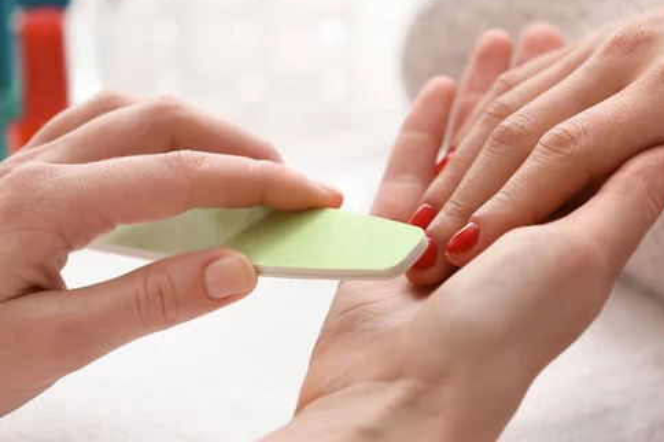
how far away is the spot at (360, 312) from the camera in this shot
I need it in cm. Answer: Roughly 39.4 cm
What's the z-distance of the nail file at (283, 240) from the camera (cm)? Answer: Roughly 38.7 cm
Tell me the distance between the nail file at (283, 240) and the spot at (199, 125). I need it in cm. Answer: Roughly 6.4 cm
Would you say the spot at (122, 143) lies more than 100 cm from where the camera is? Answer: Nope
